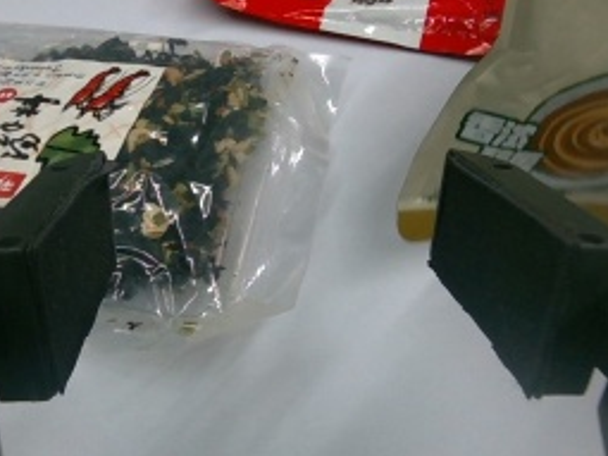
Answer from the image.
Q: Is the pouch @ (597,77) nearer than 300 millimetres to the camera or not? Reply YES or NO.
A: YES
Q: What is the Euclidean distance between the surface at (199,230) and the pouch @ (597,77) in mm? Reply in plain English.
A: ~142 millimetres
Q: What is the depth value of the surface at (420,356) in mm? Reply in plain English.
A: The camera is 191 millimetres from the surface at (420,356).
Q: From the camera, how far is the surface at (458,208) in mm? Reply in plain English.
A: It's roughly 103 millimetres from the lens.
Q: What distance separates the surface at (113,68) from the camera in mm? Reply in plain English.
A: 242 millimetres.
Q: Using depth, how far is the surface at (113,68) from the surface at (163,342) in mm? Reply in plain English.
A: Best guess: 139 millimetres.
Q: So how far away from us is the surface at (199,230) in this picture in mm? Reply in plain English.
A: About 193 millimetres from the camera.
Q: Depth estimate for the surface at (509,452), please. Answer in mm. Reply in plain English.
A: I'd say 175 millimetres.
